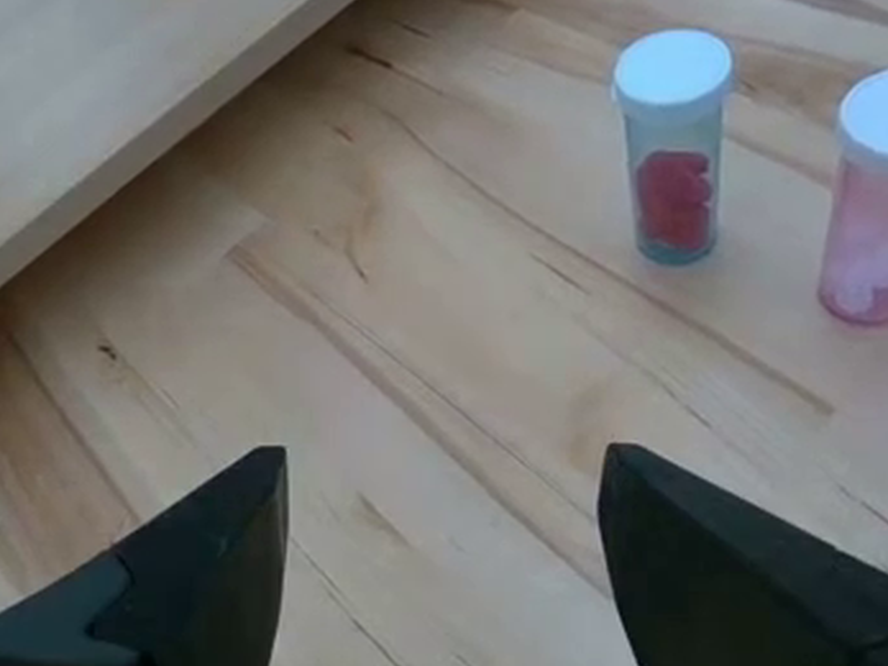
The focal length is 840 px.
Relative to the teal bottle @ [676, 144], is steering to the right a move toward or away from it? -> toward
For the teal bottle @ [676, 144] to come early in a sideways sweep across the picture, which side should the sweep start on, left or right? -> right
